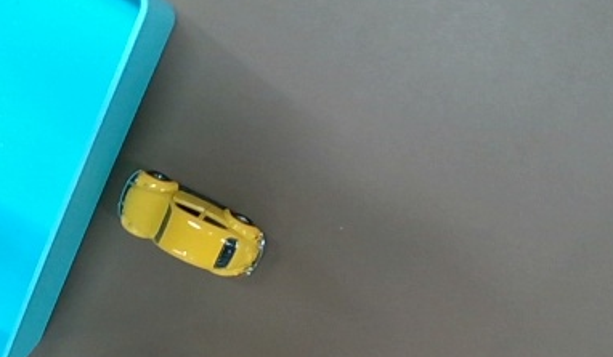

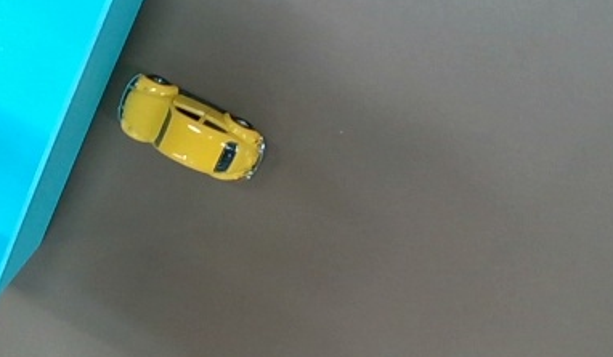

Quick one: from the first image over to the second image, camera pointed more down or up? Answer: down
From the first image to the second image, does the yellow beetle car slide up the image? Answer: yes
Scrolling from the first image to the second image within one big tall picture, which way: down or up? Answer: down
